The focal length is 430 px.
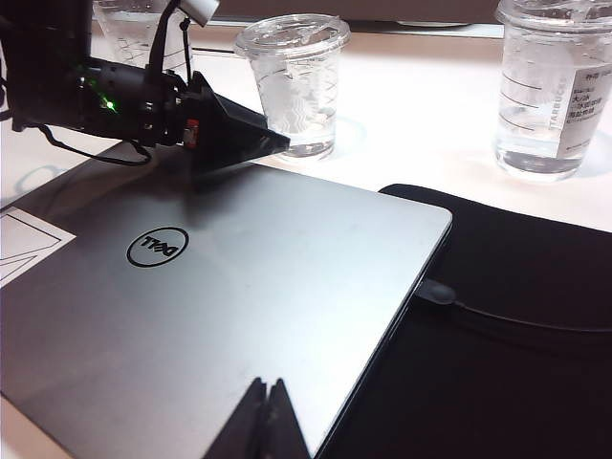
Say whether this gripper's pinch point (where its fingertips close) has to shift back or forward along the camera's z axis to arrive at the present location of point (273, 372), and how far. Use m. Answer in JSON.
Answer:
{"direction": "forward", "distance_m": 0.112}

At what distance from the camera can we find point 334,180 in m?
0.38

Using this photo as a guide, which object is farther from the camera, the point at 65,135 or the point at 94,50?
the point at 94,50

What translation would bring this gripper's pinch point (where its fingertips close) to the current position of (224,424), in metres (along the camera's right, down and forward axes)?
(-0.029, 0.048, 0.094)

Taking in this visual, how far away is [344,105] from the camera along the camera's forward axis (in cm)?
49.8

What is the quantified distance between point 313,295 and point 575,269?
15.7 centimetres

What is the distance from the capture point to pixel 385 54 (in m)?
0.62

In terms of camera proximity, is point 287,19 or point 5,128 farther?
point 5,128

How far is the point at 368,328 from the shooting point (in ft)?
0.73

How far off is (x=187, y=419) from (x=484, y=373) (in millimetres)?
141

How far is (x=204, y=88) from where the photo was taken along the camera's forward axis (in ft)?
1.03

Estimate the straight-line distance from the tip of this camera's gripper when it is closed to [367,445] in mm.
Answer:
117

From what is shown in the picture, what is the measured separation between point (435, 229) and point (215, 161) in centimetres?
17.3

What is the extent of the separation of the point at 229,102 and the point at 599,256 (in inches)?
10.83

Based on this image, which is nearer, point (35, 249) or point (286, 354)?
point (286, 354)

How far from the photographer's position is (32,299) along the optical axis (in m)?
0.26

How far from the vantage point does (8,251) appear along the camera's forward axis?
30.5 centimetres

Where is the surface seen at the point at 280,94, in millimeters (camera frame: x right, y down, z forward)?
(-25, -111, 359)

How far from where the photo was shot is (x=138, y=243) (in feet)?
0.97

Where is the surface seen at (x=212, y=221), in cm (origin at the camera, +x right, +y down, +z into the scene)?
(-7.0, -0.5, 30.7)

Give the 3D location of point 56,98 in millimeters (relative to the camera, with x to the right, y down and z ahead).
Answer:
(-177, -90, 303)

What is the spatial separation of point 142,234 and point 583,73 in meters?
0.31

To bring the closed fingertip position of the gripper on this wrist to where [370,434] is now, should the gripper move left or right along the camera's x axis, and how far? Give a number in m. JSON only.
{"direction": "right", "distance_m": 0.035}

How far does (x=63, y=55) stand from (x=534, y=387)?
0.34 metres

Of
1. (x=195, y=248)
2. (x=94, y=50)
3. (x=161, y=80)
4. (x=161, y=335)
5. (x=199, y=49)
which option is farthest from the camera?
(x=94, y=50)

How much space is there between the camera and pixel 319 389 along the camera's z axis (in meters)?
0.20

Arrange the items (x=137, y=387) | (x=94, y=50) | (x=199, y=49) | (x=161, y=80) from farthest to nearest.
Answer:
(x=94, y=50) → (x=199, y=49) → (x=161, y=80) → (x=137, y=387)
